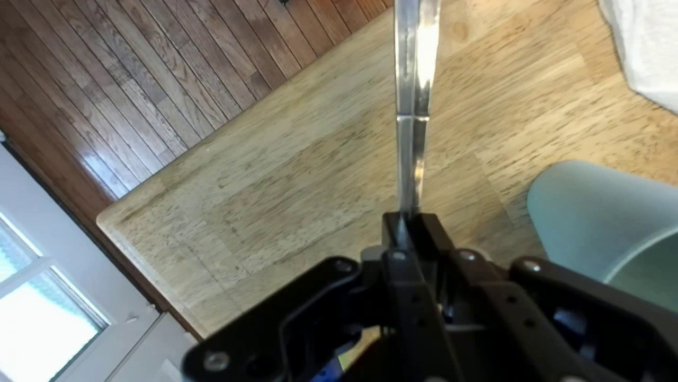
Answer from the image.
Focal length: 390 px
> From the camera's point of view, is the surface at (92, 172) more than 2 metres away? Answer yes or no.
no
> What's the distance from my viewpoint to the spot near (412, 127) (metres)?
0.148
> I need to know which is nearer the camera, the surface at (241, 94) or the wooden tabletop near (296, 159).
wooden tabletop near (296, 159)
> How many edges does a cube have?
A cube has 12 edges.
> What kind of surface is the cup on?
The cup is on a pale wooden tabletop.
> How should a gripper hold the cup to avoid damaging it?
Gently, around its sides.
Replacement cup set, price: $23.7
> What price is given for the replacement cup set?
$23.7
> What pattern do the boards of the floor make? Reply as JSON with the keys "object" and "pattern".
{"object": "floor", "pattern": "narrow parallel strips"}
